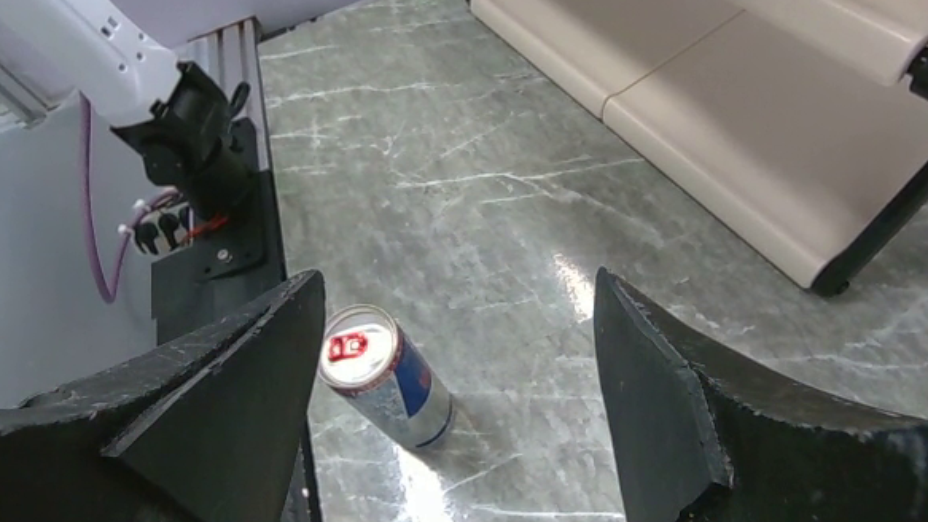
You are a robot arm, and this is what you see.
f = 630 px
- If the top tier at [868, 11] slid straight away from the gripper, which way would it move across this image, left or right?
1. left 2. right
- 2
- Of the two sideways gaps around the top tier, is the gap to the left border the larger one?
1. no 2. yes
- 2
